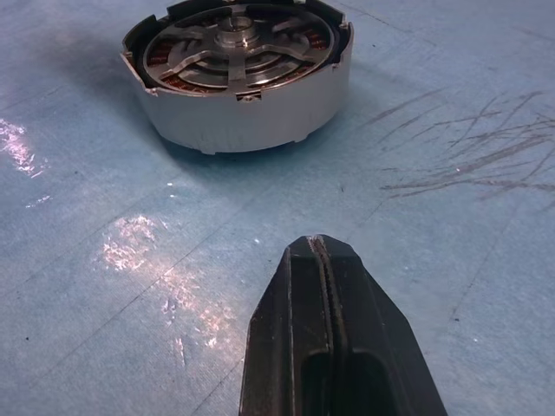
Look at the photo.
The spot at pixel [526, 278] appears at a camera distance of 10.2 cm.
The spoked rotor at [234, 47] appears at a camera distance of 14.4 cm.
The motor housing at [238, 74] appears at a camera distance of 13.4 cm.
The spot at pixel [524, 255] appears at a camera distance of 10.7 cm.
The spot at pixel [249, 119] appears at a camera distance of 12.5 cm.
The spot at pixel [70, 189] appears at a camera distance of 13.8 cm.
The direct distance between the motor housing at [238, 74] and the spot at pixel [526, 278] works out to 12.3 cm.
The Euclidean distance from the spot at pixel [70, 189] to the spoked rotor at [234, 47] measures 9.2 cm.
